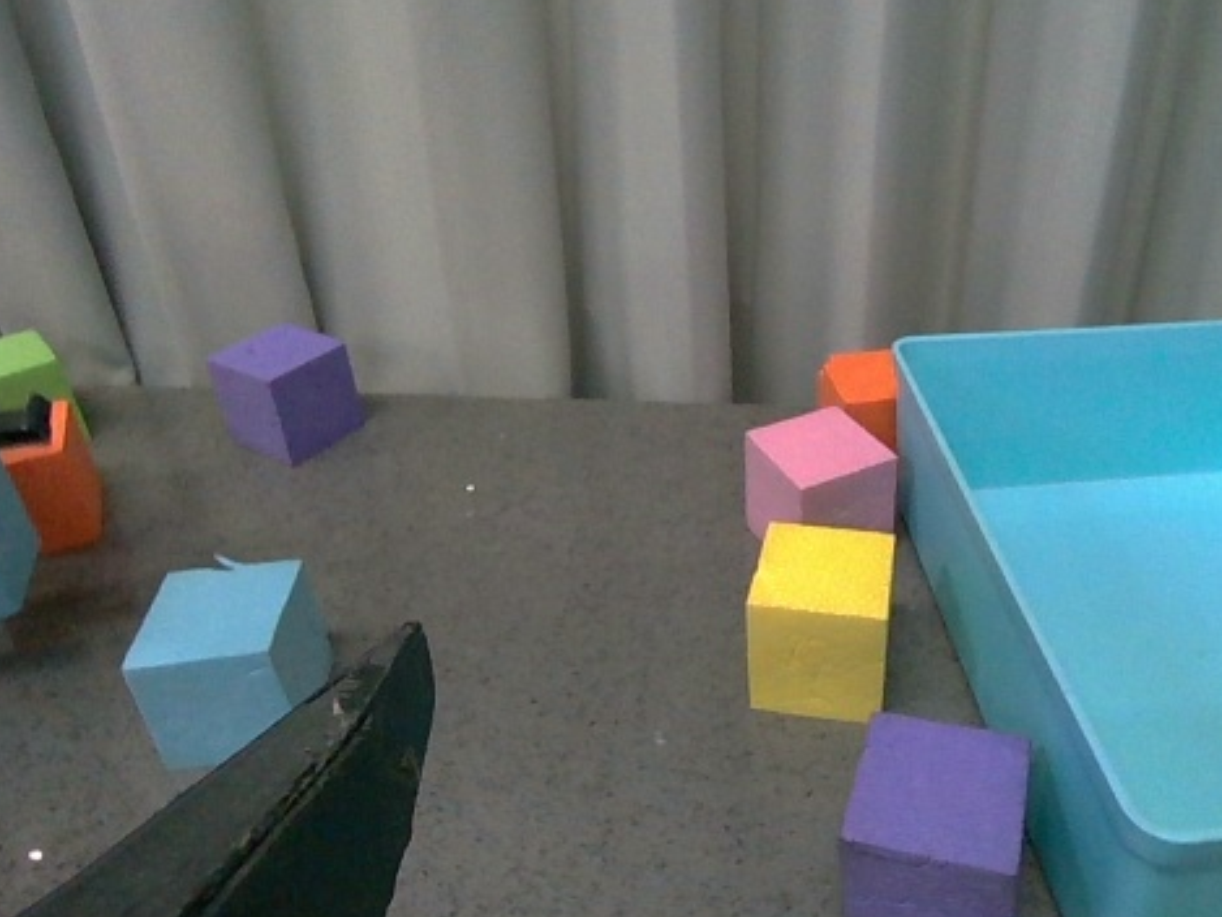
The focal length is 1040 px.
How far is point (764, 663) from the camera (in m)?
0.44
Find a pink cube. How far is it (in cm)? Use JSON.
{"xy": [816, 470], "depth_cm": 51.1}
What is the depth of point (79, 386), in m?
0.72
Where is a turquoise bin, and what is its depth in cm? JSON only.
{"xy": [1134, 504], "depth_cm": 58.3}
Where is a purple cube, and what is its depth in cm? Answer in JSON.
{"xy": [939, 803], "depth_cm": 34.1}
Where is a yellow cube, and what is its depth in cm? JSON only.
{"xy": [816, 613], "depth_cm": 41.8}
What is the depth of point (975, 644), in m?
0.44
